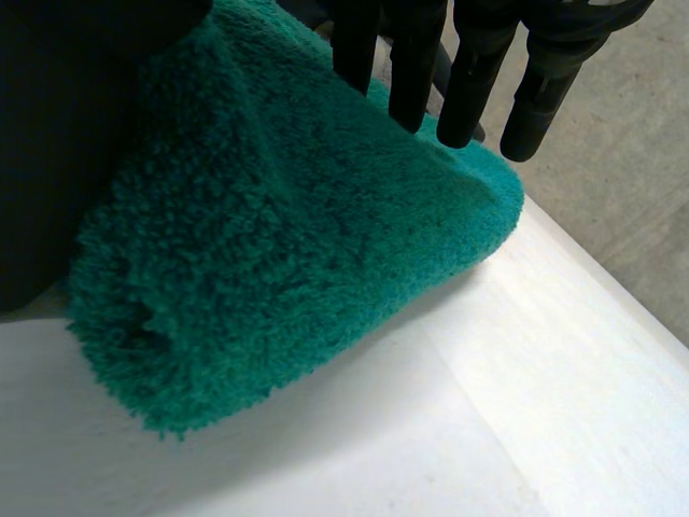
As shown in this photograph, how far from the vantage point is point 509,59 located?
2.341 feet

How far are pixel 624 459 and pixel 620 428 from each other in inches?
0.96

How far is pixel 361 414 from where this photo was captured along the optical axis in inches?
4.58

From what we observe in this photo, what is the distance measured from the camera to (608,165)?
599mm

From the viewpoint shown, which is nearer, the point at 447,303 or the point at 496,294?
the point at 447,303

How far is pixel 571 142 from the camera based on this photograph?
637 millimetres

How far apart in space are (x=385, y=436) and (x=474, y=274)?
142 millimetres

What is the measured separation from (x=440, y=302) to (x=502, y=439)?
6.4 cm

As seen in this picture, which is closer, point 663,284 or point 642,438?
point 642,438

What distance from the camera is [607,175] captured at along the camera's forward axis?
59.9 centimetres

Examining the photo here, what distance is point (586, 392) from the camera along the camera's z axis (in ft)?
0.679

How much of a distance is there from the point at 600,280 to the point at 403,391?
449mm

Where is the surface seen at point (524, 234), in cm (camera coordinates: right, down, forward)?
(17.7, -2.0, 40.6)

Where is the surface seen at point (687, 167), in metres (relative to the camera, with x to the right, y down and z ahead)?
(0.443, -0.112, 0.537)

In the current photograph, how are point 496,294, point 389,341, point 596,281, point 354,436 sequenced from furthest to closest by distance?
point 596,281 → point 496,294 → point 389,341 → point 354,436

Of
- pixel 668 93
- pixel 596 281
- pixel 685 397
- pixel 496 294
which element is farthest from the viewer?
pixel 668 93

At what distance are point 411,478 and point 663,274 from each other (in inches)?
23.40

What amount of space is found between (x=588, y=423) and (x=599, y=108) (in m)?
0.583

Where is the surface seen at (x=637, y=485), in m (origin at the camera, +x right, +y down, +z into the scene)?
(0.120, 0.093, 0.170)

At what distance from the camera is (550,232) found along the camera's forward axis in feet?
1.737

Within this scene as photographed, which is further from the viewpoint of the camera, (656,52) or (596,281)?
(656,52)

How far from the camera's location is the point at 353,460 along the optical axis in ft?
0.343

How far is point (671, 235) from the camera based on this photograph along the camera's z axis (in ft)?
1.782
